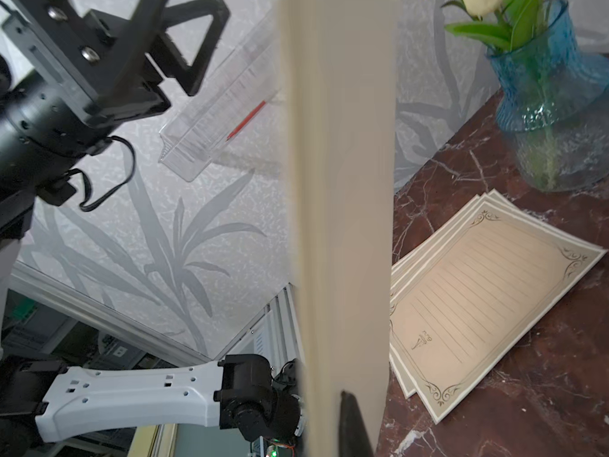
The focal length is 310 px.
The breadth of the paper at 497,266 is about 26.8 centimeters.
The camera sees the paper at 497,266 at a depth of 41.0 centimeters.
